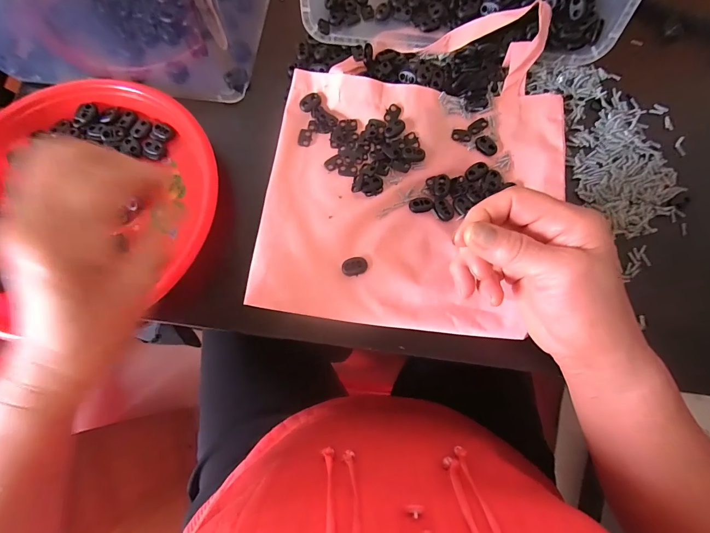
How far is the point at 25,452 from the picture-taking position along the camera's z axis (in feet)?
0.661

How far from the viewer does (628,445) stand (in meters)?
0.251

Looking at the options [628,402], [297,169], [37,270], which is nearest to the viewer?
[37,270]

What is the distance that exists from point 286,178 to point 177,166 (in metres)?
0.110

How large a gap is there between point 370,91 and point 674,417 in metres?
0.351

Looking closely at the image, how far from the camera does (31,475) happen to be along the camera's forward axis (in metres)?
0.204

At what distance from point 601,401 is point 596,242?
116 millimetres

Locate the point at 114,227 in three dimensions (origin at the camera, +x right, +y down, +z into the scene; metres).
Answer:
(-0.130, -0.021, 0.196)

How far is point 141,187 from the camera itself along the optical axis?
215 millimetres

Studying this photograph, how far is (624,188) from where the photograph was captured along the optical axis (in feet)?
1.094

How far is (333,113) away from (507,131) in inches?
6.78

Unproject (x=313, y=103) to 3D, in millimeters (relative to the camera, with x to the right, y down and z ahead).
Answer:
(-41, -163, 362)

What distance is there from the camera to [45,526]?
21.2 centimetres

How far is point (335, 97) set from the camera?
0.361 metres

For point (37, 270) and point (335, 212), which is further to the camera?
point (335, 212)

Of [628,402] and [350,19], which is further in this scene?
[350,19]

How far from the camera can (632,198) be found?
13.12 inches

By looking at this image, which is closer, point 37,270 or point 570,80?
point 37,270

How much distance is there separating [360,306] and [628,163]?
0.947ft

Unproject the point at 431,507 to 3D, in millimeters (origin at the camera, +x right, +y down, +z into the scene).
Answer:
(50, 156, 235)

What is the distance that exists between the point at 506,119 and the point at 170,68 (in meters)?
0.354

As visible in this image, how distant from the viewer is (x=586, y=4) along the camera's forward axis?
1.185ft

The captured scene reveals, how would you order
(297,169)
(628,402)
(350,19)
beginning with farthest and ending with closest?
1. (350,19)
2. (297,169)
3. (628,402)
